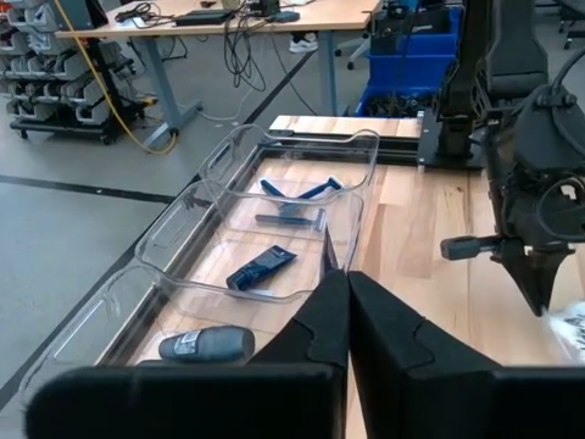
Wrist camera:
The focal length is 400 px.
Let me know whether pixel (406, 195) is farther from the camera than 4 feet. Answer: No
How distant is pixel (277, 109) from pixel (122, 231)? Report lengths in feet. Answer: 4.7
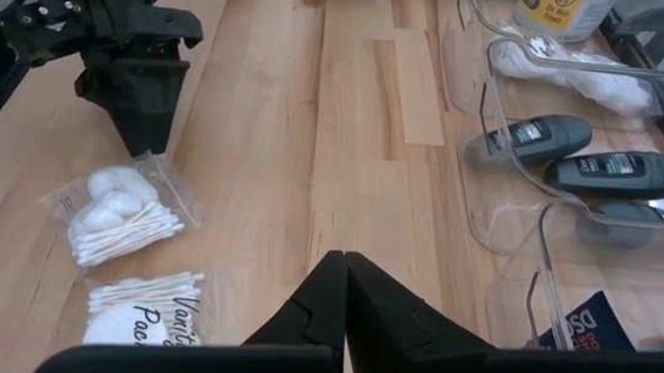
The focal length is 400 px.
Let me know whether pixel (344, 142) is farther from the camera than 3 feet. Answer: No
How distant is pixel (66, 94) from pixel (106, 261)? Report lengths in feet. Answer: 0.7
